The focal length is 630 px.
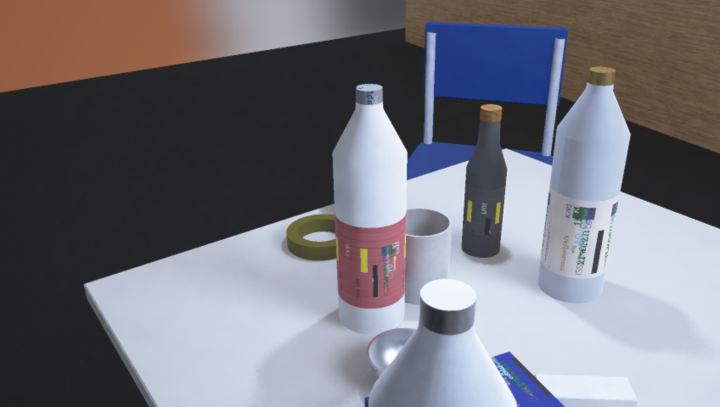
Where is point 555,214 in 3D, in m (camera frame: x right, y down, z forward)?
(0.257, 0.015, 0.829)

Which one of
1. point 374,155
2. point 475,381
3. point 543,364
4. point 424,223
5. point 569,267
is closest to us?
point 475,381

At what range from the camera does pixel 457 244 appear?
1011 mm

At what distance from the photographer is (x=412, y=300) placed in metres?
0.863

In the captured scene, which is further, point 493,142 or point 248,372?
point 493,142

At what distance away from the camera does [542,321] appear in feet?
2.708

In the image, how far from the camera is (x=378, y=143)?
0.708m

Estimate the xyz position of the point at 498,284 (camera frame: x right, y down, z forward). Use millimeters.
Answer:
(199, 116, 906)

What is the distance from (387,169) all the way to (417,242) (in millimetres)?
149

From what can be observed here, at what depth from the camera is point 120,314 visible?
2.810 feet

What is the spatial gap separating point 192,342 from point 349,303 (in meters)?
0.205

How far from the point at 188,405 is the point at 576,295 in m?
0.518

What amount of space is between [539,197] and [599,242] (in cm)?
34.4

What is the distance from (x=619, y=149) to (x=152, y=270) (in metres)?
0.679

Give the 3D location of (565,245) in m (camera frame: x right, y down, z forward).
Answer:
(0.270, 0.055, 0.832)

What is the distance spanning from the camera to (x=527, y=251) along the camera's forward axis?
98.8cm

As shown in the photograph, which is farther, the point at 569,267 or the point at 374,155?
the point at 569,267

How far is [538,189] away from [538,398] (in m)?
0.636

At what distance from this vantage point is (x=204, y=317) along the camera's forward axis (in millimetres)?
846

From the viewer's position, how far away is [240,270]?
95.3 cm

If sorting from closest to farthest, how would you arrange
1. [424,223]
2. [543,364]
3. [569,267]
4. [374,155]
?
[374,155] < [543,364] < [569,267] < [424,223]

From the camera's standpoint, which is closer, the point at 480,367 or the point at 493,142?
the point at 480,367

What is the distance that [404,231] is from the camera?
2.542 ft
